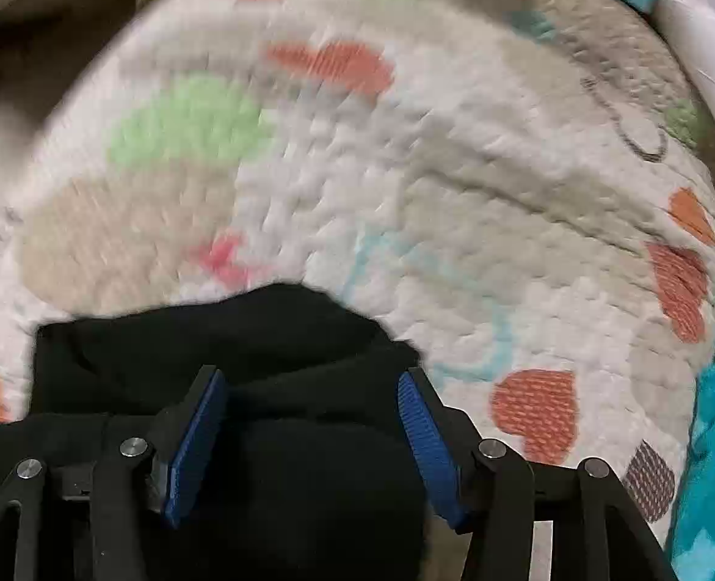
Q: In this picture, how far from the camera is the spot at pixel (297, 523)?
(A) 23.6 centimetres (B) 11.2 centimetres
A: B
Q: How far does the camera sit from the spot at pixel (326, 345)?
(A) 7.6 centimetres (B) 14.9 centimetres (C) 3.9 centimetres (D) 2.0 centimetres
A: B
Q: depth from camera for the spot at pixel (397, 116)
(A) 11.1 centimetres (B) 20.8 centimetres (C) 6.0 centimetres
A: B
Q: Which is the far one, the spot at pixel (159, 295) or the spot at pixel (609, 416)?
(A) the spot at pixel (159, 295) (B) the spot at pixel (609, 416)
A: B
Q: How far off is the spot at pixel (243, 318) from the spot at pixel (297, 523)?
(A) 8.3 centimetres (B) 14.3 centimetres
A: A
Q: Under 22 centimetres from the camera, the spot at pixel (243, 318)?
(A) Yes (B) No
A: A
